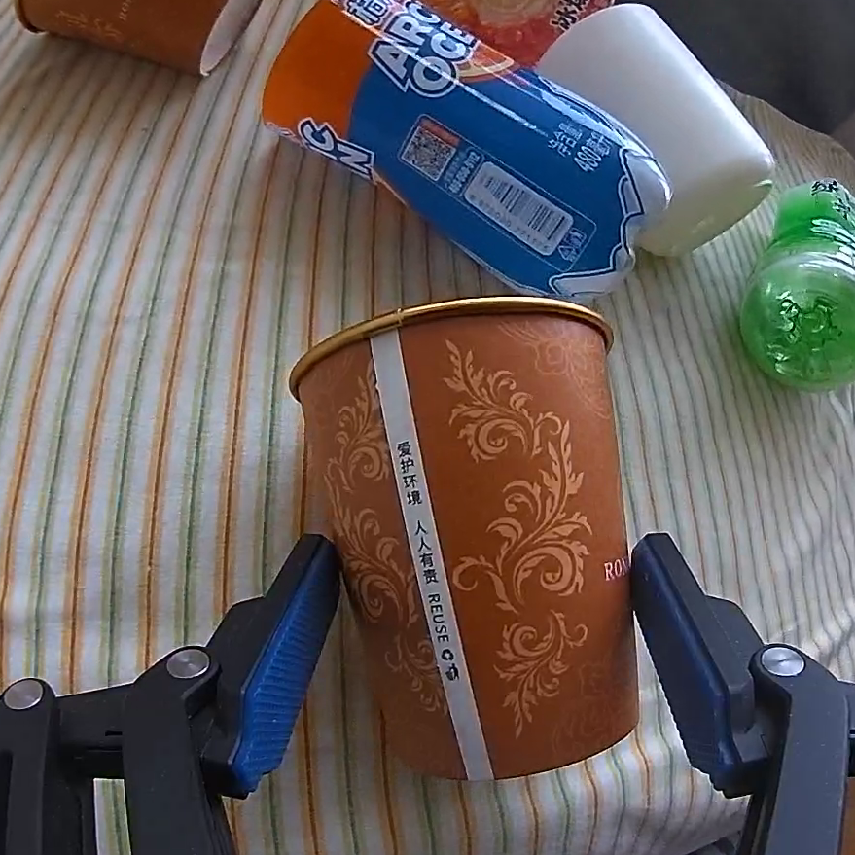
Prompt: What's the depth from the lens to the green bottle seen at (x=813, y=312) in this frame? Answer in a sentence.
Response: The distance from the camera to the green bottle seen at (x=813, y=312) is 21.7 cm.

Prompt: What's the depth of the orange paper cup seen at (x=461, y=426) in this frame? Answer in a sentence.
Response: The distance from the camera to the orange paper cup seen at (x=461, y=426) is 9.7 cm.

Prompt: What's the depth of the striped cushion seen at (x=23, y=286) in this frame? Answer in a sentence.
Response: The distance from the camera to the striped cushion seen at (x=23, y=286) is 13.0 cm.

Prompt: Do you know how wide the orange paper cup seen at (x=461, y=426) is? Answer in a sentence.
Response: From the image, the width of the orange paper cup seen at (x=461, y=426) is estimated at 5.3 cm.

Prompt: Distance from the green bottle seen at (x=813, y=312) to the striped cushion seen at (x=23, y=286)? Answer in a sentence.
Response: From the striped cushion seen at (x=23, y=286) to the green bottle seen at (x=813, y=312) it is 27.7 cm.

